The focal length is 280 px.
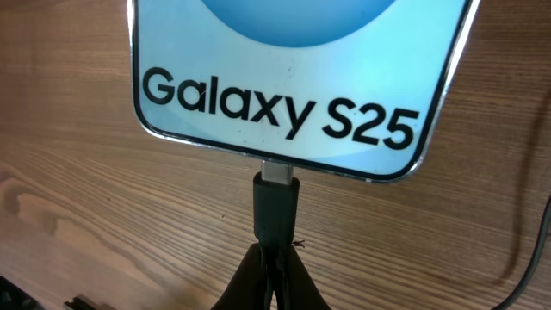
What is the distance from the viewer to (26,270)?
0.51 meters

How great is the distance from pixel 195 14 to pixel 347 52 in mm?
36

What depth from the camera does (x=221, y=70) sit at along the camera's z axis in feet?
0.22

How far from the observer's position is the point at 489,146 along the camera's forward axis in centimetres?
20.4

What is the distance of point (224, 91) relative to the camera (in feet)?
0.22

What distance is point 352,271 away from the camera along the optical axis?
252 mm

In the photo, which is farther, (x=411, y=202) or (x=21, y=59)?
(x=21, y=59)

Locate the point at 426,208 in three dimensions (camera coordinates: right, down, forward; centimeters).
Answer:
(12.4, 4.4, 22.4)

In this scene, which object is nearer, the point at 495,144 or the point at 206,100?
the point at 206,100

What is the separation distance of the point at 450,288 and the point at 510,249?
52 millimetres

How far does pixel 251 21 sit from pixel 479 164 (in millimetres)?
218

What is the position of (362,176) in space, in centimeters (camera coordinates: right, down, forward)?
(2.1, 0.5, 6.6)

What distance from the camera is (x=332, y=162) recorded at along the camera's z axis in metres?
0.07

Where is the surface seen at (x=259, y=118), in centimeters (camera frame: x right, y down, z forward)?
(-0.3, -0.9, 6.8)

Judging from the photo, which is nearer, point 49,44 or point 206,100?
point 206,100

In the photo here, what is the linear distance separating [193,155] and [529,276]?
1.033 ft

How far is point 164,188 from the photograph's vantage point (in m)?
0.35

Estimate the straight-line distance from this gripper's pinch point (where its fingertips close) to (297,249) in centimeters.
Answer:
19.0

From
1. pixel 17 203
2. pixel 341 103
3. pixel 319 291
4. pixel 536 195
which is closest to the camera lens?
pixel 341 103

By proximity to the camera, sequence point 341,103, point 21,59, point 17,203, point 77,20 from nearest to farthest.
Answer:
point 341,103, point 77,20, point 21,59, point 17,203

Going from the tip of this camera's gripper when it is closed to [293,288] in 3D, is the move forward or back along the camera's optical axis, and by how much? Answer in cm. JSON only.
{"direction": "back", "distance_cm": 3.2}

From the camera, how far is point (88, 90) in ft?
1.33

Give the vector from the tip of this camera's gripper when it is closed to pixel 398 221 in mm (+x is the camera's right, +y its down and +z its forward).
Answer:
(105, 22, 139)

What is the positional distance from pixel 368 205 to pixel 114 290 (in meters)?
0.39

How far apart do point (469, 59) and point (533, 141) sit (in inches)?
2.84

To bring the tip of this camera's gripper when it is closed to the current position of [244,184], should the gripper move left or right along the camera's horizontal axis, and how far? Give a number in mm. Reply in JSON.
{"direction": "left", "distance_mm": 29}

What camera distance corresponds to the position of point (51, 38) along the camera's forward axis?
0.44m
